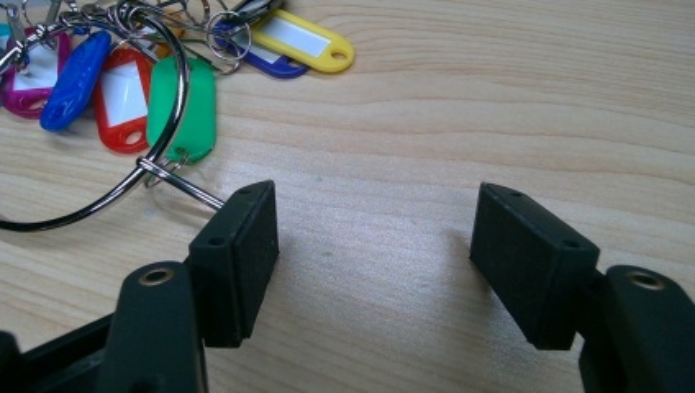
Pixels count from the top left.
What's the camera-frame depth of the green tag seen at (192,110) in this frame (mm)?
126 mm
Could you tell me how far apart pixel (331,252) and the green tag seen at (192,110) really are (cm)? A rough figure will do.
7 cm
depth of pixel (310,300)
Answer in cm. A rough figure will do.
10 cm
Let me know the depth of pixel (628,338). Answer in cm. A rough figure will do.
5 cm
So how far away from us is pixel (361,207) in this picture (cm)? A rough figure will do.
12 cm
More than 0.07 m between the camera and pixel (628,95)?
yes
